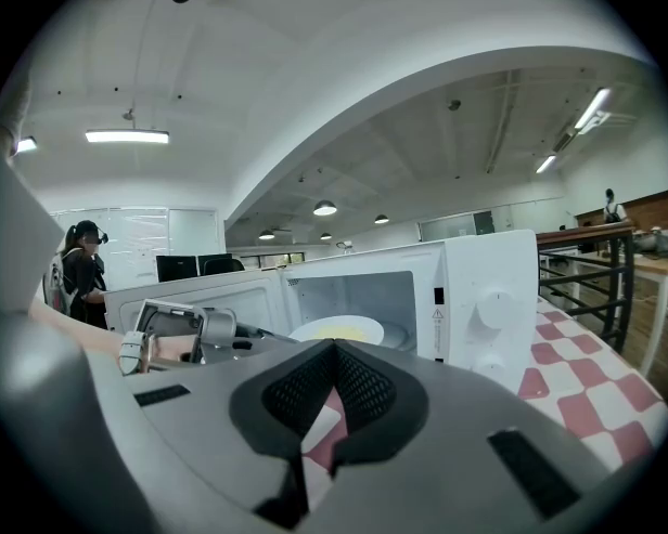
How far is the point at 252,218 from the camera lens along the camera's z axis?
16.222ft

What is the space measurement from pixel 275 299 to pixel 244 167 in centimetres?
285.7

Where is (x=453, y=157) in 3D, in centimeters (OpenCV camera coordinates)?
(294.3, -269.0, 299.7)

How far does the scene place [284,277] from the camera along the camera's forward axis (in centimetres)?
37.4

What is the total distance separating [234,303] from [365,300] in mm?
396

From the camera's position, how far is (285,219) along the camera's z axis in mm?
5469

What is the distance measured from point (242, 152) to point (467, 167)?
543.9cm

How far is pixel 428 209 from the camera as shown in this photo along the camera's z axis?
4.53 metres

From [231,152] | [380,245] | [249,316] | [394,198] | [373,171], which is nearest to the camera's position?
[249,316]

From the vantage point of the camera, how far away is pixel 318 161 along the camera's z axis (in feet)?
10.15

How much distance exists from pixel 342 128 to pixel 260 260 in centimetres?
512.6

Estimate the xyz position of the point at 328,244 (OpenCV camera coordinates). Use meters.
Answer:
(-0.251, -0.955, 6.802)

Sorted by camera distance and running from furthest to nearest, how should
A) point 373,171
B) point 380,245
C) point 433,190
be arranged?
point 380,245 > point 433,190 > point 373,171

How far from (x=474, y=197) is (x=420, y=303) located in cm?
569.5

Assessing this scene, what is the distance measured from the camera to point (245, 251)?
4910 mm

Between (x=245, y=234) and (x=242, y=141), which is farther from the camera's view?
(x=245, y=234)

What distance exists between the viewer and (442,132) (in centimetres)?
229.4

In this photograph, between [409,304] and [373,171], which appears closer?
[409,304]

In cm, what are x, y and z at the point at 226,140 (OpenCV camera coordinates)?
(-207.1, -239.2, 230.5)

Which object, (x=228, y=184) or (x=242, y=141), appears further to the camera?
(x=228, y=184)

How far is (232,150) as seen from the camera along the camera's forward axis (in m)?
2.60

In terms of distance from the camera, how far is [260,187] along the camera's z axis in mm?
1968

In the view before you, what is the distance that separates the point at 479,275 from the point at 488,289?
0.68 inches
